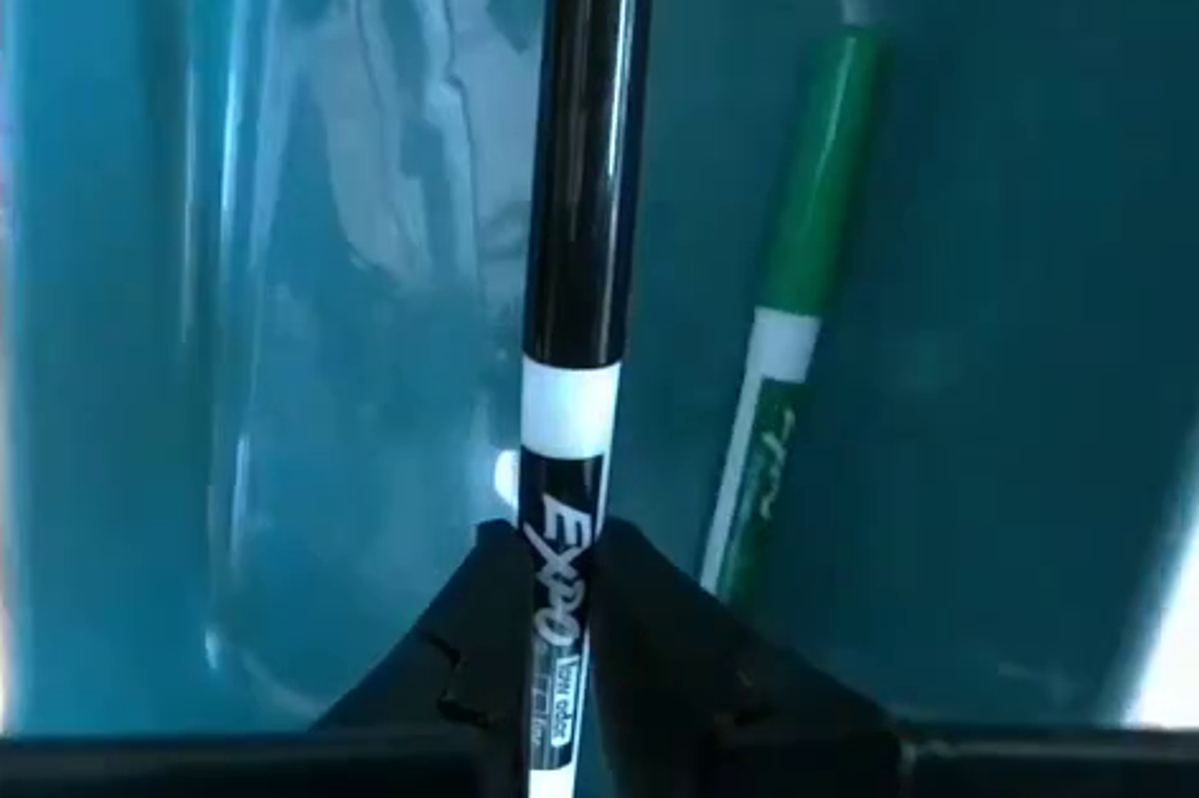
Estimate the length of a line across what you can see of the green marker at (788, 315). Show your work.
Physical size ≈ 1.1 cm
Edges: (755, 308), (820, 323)
Size in the image = √((820 − 755)² + (323 − 308)²) = 67 px
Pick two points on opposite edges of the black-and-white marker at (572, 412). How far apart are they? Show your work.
Physical size ≈ 1.0 cm
Edges: (521, 409), (612, 415)
Size in the image = √((612 − 521)² + (415 − 409)²) = 91 px
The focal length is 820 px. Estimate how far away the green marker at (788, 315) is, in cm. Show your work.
Distance from the camera = focal length × physical size / size in the image = 820 × 1.1 / 67 = 13.5 cm
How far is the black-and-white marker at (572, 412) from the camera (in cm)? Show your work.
Distance from the camera = focal length × physical size / size in the image = 820 × 1.0 / 91 = 9.0 cm
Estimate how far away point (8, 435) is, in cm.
12.2
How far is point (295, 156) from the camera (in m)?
0.155
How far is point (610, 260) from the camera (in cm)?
8.6
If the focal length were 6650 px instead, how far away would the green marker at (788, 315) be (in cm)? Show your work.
Distance from the camera = focal length × physical size / size in the image = 6650 × 1.1 / 67 = 109.2 cm
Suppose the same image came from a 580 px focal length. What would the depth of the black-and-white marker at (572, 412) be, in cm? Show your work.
Distance from the camera = focal length × physical size / size in the image = 580 × 1.0 / 91 = 6.4 cm
